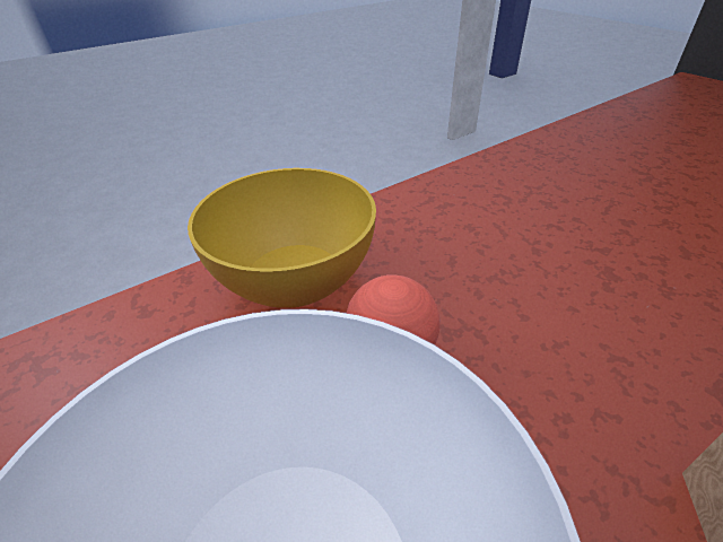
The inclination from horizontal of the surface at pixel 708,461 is 90 degrees.
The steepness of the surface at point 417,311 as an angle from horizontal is 38 degrees.
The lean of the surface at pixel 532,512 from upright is 18 degrees.
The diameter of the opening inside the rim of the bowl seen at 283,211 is 0.144 m.
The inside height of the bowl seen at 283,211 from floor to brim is 0.066 m.
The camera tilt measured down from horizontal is 41 degrees.
